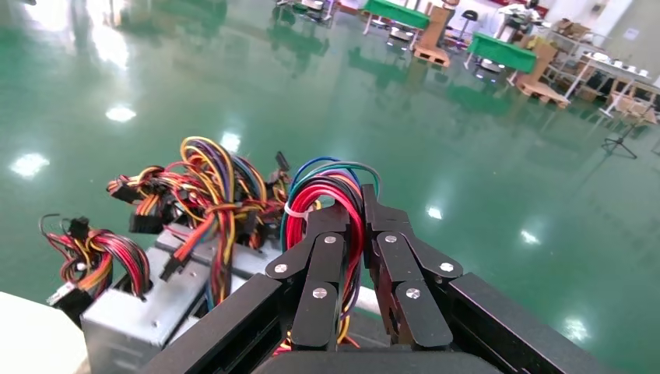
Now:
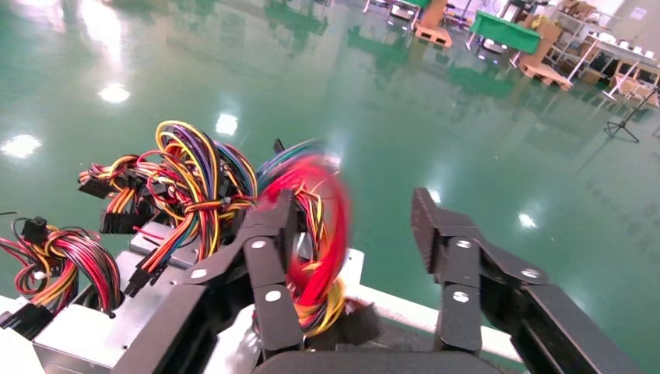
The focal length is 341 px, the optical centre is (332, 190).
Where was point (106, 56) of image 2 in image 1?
[115, 77]
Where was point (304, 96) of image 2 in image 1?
[307, 114]
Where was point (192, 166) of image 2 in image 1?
[210, 175]
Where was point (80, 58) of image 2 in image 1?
[90, 80]
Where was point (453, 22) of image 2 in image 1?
[451, 42]
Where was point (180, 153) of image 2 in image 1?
[201, 164]
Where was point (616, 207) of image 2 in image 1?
[615, 221]
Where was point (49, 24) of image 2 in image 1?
[62, 48]
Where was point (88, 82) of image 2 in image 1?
[97, 102]
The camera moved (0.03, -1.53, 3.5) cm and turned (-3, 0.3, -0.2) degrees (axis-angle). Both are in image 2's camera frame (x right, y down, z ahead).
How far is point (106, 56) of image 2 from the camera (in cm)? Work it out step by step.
Match in image 1: (115, 77)
Lens distortion: small
Without the rotation = (115, 77) rotated by (3, -0.3, 0.2) degrees = (109, 56)
Parallax in x = 109 − 106 = 3 px, too small to triangulate
Estimated depth ≈ 212.9 cm
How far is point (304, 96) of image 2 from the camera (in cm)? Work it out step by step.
Match in image 1: (307, 114)
Lens distortion: small
Without the rotation = (307, 114) rotated by (3, -0.3, 0.2) degrees = (305, 95)
Parallax in x = 305 − 304 = 1 px, too small to triangulate
Estimated depth ≈ 236.0 cm
